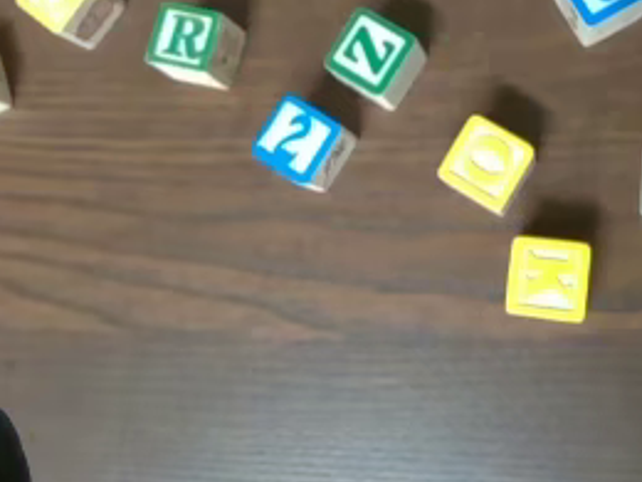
Input: Quick check: width of the yellow block at pixel <549, 263>?
Output: 29mm
Input: How far into the scene is the yellow block at pixel <549, 263>, counting from the camera?
Output: 311mm
